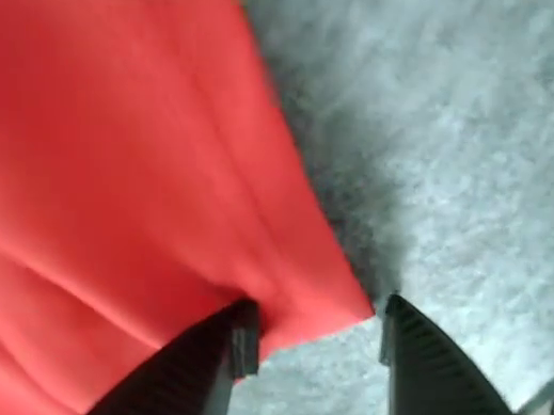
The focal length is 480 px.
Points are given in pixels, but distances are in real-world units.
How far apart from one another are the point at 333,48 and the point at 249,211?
36mm

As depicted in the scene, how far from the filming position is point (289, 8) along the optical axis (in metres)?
0.076

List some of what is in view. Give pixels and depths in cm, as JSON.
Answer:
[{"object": "red shirt", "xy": [100, 164], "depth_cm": 9.1}]

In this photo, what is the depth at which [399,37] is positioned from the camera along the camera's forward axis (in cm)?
8.1

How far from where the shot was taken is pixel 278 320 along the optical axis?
12.0 centimetres

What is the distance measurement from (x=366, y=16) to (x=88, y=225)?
66 mm

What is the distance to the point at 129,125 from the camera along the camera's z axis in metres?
0.086

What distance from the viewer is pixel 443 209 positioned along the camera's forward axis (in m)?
0.104

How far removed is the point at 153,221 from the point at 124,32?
38 mm

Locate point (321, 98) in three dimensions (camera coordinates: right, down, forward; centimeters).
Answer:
(0.8, -1.9, 8.6)

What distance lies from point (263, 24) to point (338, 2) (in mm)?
12

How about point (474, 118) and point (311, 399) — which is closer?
point (474, 118)

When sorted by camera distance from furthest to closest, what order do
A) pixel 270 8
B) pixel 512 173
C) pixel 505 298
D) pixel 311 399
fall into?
1. pixel 311 399
2. pixel 505 298
3. pixel 512 173
4. pixel 270 8

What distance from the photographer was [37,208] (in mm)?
93

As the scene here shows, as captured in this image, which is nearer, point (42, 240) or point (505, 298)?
point (42, 240)

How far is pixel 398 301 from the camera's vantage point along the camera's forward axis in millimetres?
116

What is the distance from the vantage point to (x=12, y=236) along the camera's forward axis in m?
0.093

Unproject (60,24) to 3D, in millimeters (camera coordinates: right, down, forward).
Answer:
(-33, -28, 74)
